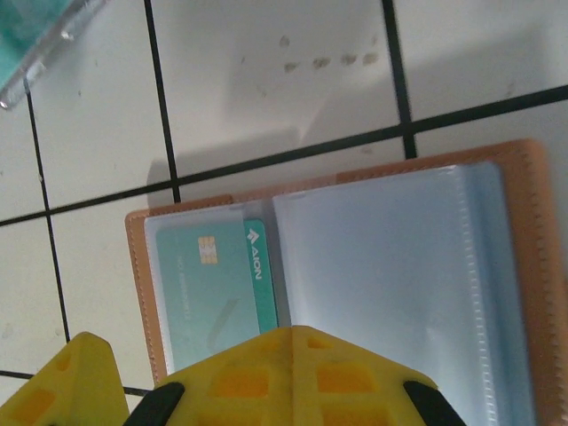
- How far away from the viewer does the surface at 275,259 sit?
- about 13.1 cm
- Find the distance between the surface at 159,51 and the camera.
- about 15.5 cm
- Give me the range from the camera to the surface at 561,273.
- about 9.4 cm
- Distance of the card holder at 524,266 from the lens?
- about 9.9 cm
